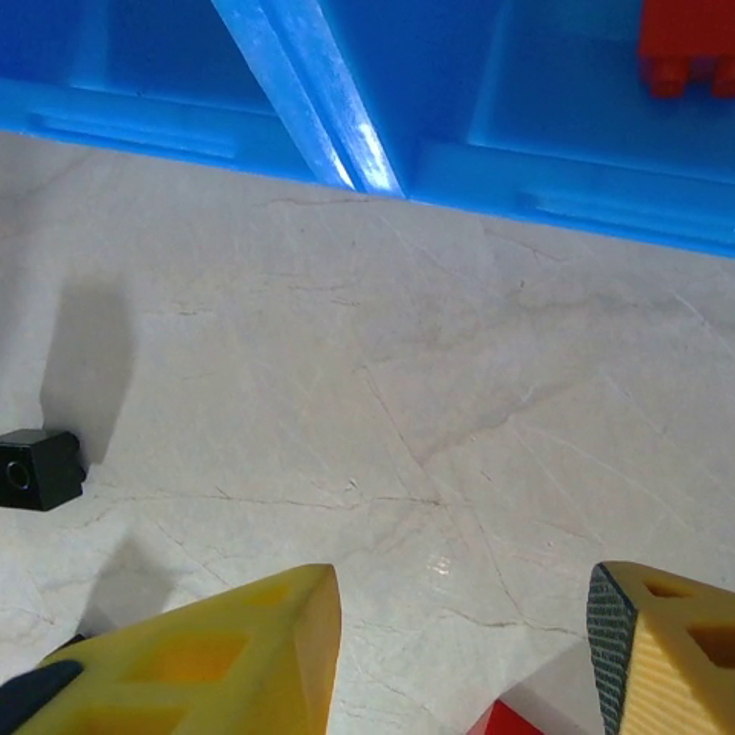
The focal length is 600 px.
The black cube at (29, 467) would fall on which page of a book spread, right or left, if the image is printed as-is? Left
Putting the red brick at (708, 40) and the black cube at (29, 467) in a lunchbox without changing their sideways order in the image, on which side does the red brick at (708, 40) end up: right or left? Right
